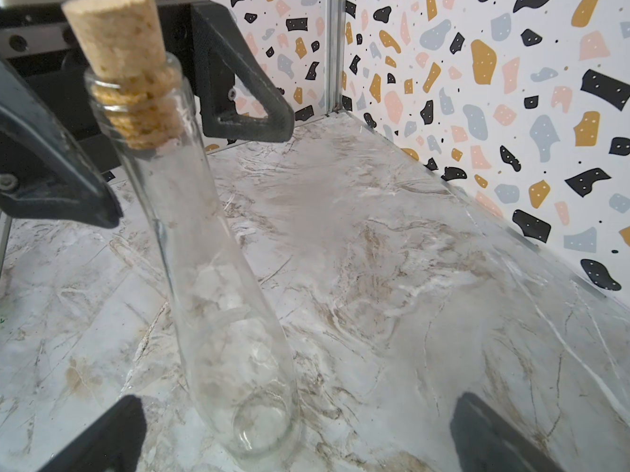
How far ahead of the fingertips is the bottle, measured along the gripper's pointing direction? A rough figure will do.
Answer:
About 3cm along the axis.
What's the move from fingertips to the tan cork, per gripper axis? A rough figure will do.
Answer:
5cm to the left, 10cm up and 3cm forward to reach the tan cork.
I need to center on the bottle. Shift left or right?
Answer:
From what I can see, left.
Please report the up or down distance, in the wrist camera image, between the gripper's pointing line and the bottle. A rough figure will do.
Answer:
Looks like 8cm up.
